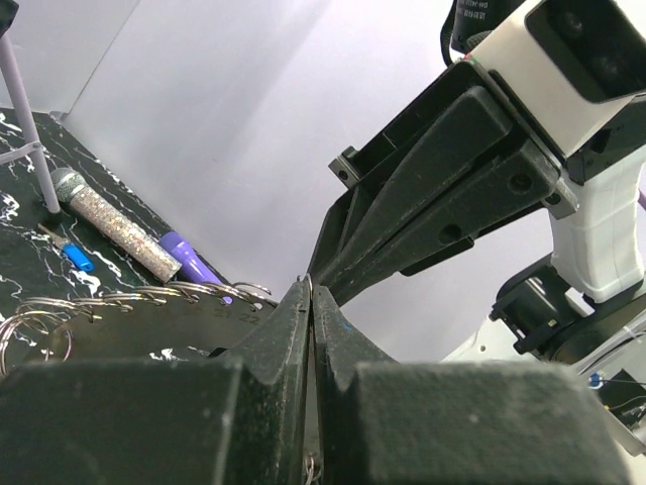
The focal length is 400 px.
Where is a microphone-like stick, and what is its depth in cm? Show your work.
Pixel: (73, 189)
Opposite edges: (104, 234), (121, 214)
Apparent size = √((121 − 104)² + (234 − 214)²) = 26 px
True size ≈ 3.9 cm
Distance = focal length × true size / apparent size = 400 × 3.9 / 26 = 60.0 cm
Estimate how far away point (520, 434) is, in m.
0.030
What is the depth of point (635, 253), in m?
0.363
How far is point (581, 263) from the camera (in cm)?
36.2
